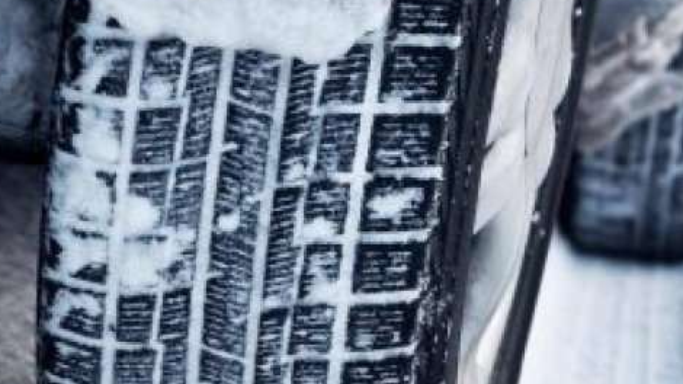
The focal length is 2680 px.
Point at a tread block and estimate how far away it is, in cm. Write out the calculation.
Location: (407, 141)
Edges: (372, 149), (443, 134)
Apparent size = sqrt((443 - 372)**2 + (149 - 134)**2) = 73 px
True size ~ 4.0 cm
Distance from the camera = focal length * true size / apparent size = 2680 * 4.0 / 73 = 146.8 cm
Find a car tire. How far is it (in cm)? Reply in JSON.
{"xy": [680, 162], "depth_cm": 262.8}
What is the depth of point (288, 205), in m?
1.480
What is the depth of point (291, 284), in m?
1.493
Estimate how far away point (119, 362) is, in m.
1.512
